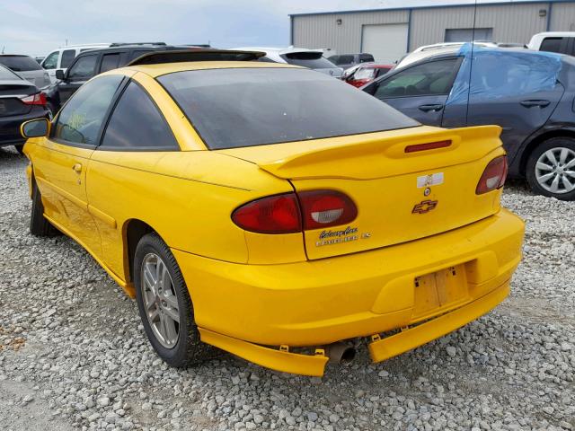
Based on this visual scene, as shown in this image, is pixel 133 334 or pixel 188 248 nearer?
pixel 188 248

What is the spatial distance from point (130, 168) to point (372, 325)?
1.40 meters

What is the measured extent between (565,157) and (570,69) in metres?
0.92

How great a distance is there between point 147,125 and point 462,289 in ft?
5.58

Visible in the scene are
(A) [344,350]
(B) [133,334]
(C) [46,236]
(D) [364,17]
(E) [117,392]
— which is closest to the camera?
(A) [344,350]

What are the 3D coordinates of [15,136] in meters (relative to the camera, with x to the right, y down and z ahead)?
(-4.08, -1.19, 8.35)

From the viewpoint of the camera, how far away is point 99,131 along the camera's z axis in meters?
3.25

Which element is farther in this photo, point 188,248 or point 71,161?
point 71,161

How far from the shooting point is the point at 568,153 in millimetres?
5461

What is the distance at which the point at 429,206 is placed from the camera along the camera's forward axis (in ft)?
7.60

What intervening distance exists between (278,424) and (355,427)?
0.32m

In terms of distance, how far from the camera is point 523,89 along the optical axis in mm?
5746

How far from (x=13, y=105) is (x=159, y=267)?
709cm

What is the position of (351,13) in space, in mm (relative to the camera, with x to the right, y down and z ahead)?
(3861, -12176, 33406)

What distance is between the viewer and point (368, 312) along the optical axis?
2111 mm

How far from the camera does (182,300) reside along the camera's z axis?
2416 millimetres

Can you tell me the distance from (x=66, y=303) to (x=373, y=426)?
2.17 meters

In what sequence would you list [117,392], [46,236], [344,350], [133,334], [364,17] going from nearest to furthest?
[344,350]
[117,392]
[133,334]
[46,236]
[364,17]

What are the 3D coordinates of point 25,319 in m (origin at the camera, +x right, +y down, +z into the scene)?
(-1.58, 0.63, 3.35)

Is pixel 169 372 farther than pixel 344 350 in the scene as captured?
Yes

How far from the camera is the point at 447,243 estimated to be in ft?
7.70

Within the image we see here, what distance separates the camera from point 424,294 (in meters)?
2.25

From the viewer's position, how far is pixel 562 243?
4.36 meters
